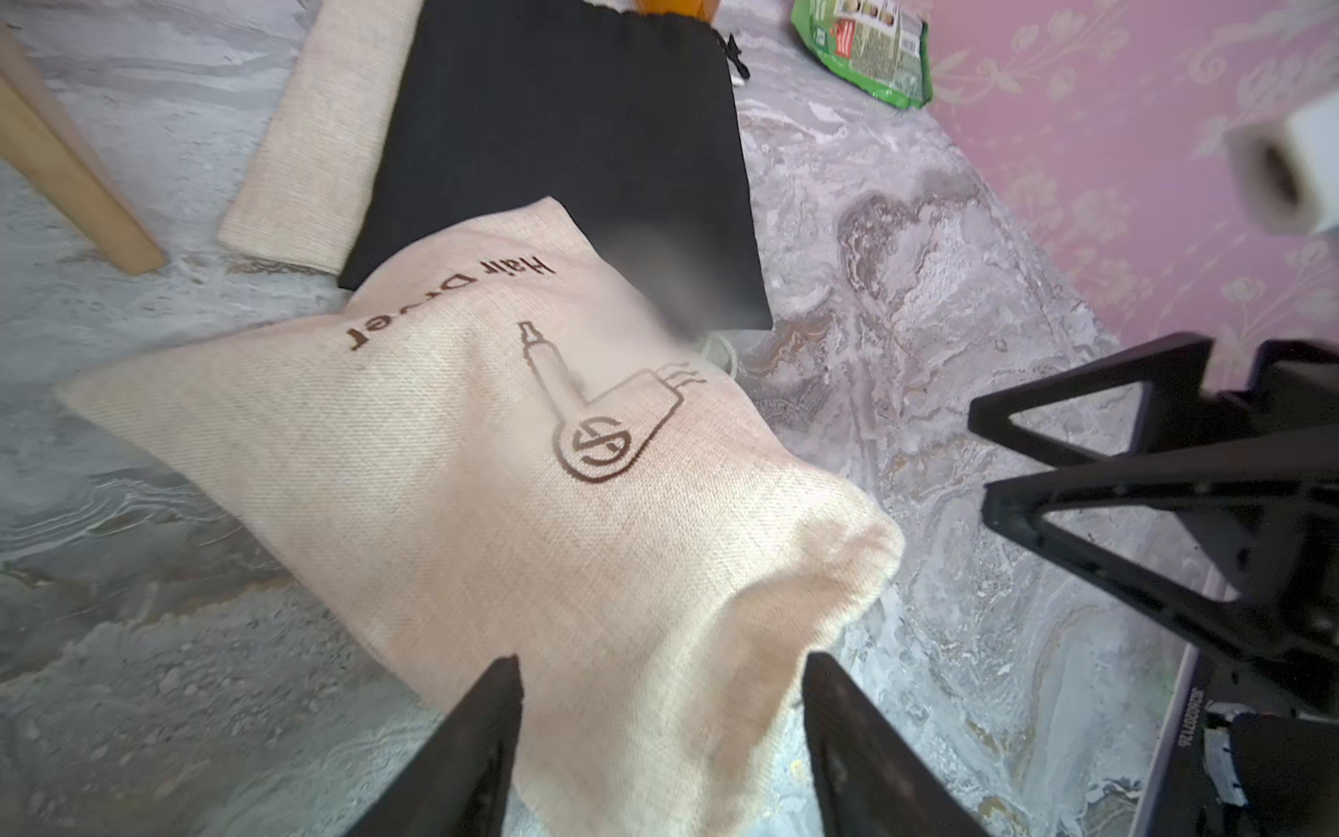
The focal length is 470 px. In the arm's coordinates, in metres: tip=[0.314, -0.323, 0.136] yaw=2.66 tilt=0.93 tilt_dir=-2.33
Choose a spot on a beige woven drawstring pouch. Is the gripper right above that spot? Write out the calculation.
Beige woven drawstring pouch: at (513, 480)
Where the gripper would land: (619, 666)
Offset right in the picture ≈ -0.033 m
Offset up in the picture ≈ 0.047 m
Picture right, in the arm's axes = (cos(yaw), sin(yaw)) = (cos(2.66), sin(2.66)) = (-0.886, 0.463)
Picture up, in the arm's axes = (-sin(yaw), cos(yaw)) = (-0.463, -0.886)
Move = offset right × picture right + offset up × picture up = -0.033 × (-0.886, 0.463) + 0.047 × (-0.463, -0.886) = (0.007, -0.057) m
Goal = tip + move = (0.314, -0.323) + (0.007, -0.057) = (0.321, -0.380) m
Distance to move = √(0.007² + (-0.057)²) = 0.057 m
Lined up (within 0.02 m)? 0.057 ≥ 0.02, so no
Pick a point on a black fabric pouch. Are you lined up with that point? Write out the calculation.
Black fabric pouch: at (569, 100)
Where the gripper would land: (619, 666)
Offset right in the picture ≈ -0.025 m
Offset up in the picture ≈ 0.286 m
Picture right, in the arm's axes = (cos(yaw), sin(yaw)) = (cos(2.66), sin(2.66)) = (-0.886, 0.463)
Picture up, in the arm's axes = (-sin(yaw), cos(yaw)) = (-0.463, -0.886)
Move = offset right × picture right + offset up × picture up = -0.025 × (-0.886, 0.463) + 0.286 × (-0.463, -0.886) = (-0.110, -0.265) m
Goal = tip + move = (0.314, -0.323) + (-0.110, -0.265) = (0.204, -0.588) m
Distance to move = √((-0.110)² + (-0.265)²) = 0.287 m
Lined up (within 0.02 m)? 0.287 ≥ 0.02, so no
